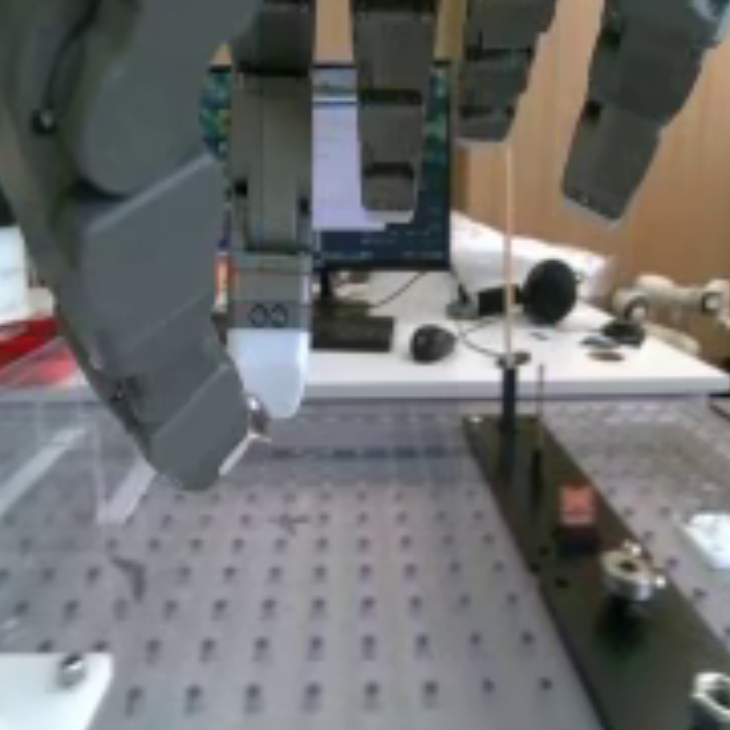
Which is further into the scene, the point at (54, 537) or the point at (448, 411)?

The point at (448, 411)

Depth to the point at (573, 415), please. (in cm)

49.0 centimetres

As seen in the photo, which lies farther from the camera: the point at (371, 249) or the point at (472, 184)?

The point at (472, 184)

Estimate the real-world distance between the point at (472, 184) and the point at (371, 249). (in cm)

116.5 centimetres

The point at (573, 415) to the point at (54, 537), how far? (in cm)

40.3 centimetres

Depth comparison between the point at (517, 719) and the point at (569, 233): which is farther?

The point at (569, 233)

